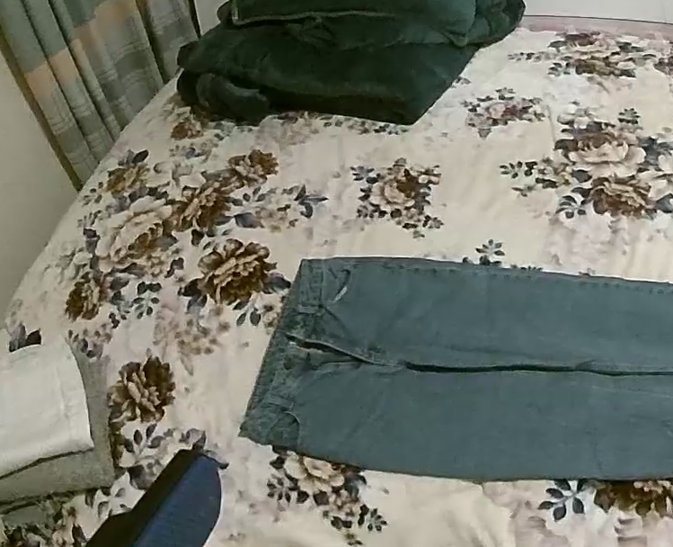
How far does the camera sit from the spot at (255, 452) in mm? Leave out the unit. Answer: 774
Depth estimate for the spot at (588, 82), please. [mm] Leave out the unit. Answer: 1226
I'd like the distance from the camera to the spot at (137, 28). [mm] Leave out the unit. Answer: 1628
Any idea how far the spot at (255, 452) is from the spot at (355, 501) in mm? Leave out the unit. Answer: 168
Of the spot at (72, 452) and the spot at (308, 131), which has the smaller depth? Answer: spot at (72, 452)
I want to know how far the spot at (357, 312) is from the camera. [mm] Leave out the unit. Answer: 896
